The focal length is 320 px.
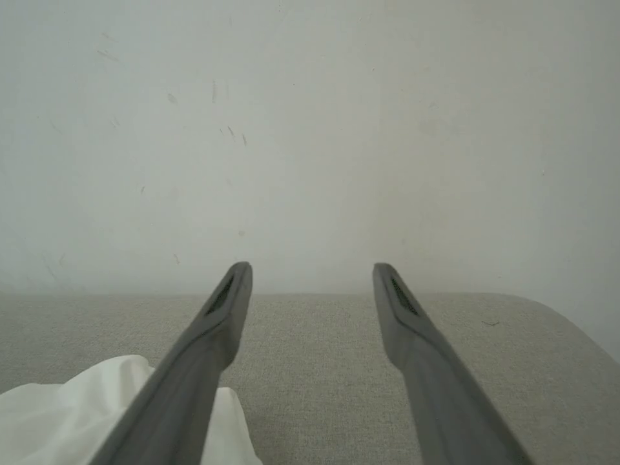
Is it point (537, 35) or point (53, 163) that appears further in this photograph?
point (53, 163)

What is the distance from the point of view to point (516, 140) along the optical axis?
44.2 centimetres

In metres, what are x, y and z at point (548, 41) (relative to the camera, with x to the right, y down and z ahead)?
(0.307, -0.246, 0.392)

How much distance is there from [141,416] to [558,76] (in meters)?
0.557

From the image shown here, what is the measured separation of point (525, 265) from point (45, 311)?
2.328ft

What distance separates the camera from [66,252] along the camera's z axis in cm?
57.4

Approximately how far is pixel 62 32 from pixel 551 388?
71.4cm

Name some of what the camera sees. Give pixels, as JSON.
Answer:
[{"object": "garment", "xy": [32, 414]}]

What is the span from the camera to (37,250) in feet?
1.895

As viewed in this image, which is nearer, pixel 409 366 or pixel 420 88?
pixel 409 366

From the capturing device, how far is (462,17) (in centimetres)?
39.0

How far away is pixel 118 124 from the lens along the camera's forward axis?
473 mm

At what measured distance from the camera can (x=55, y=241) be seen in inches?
22.29

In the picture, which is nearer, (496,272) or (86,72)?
(86,72)

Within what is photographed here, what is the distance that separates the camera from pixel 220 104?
45.1cm

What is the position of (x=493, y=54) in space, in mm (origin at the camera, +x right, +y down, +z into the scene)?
(239, -232, 403)

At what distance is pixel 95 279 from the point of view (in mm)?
592

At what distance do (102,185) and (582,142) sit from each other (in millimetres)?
731
